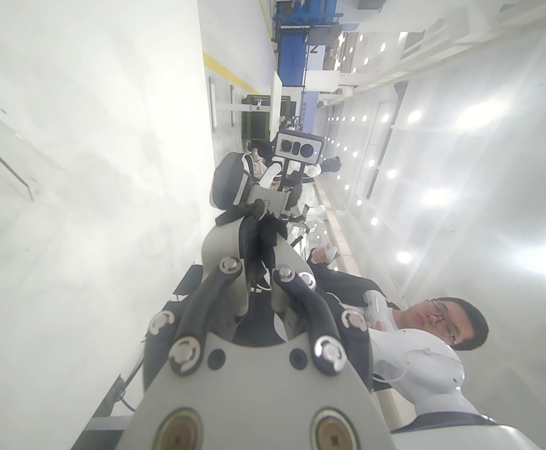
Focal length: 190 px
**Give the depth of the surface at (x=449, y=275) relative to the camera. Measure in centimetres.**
about 331.3 centimetres

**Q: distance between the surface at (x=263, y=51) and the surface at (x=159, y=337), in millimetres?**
about 4780 millimetres

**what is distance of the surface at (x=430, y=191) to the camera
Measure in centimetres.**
about 388.2 centimetres

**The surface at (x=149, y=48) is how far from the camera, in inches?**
about 11.1 inches

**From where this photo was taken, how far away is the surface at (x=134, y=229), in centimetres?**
about 28.4 centimetres

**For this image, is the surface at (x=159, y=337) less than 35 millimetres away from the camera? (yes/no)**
no

